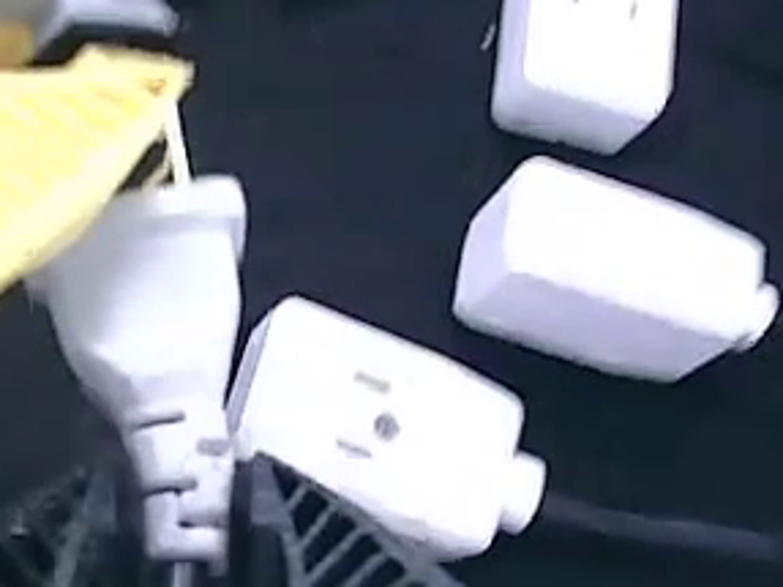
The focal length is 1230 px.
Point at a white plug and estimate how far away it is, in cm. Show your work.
Position in the image: (601, 274)
Edges: (471, 230), (764, 328)
Size in the image = √((764 - 471)² + (328 - 230)²) = 309 px
True size ≈ 5.4 cm
Depth = focal length · true size / size in the image = 1230 · 5.4 / 309 = 21.5 cm
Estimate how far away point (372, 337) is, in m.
0.209
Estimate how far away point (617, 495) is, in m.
0.231
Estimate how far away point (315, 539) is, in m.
0.112
